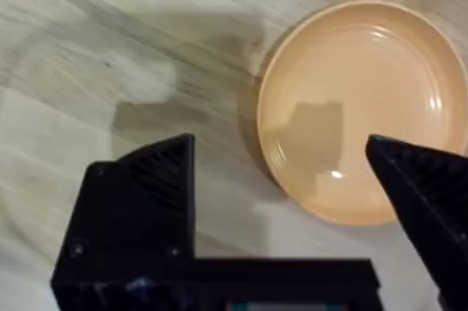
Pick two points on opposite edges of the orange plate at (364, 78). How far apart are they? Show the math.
Physical size ≈ 18.9 cm
Opposite edges: (281, 184), (439, 32)
Size in pixels = √((439 - 281)² + (184 - 32)²) = 219 px
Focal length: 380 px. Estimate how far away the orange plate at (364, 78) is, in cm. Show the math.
Distance = focal length · physical size / size in pixels = 380 · 18.9 / 219 = 32.8 cm
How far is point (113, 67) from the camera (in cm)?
31.2
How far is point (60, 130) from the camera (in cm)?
31.0
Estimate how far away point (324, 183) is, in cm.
32.9
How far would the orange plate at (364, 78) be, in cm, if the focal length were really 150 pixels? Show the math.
Distance = focal length · physical size / size in pixels = 150 · 18.9 / 219 = 12.9 cm
